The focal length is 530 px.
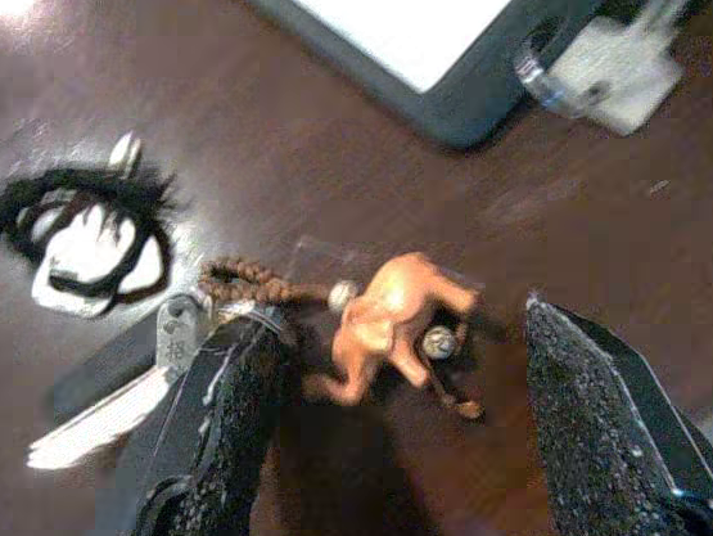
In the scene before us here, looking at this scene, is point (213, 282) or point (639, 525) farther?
point (213, 282)

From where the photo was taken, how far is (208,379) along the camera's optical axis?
0.08 meters

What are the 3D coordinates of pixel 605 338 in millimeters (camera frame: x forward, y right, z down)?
(85, 40, 11)

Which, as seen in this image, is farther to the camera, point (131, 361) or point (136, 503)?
point (131, 361)

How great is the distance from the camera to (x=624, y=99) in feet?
0.36

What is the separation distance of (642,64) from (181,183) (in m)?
0.11

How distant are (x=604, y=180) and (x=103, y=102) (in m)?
0.13

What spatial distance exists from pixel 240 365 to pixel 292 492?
4.2 centimetres

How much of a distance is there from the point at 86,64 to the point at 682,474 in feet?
0.55

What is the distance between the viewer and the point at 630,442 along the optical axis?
0.07 metres

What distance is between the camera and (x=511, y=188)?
0.12m

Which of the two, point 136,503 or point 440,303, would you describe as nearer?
point 136,503

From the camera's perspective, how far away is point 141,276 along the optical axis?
0.411 feet

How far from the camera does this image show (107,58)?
14.9 centimetres

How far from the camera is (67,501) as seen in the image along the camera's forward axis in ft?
0.37

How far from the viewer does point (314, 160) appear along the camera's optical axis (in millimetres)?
125

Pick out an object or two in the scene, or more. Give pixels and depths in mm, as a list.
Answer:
- orange charm [393,325]: 102 mm
- flat keys [123,384]: 114 mm

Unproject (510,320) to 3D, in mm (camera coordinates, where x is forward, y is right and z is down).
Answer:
(111, 32, 11)
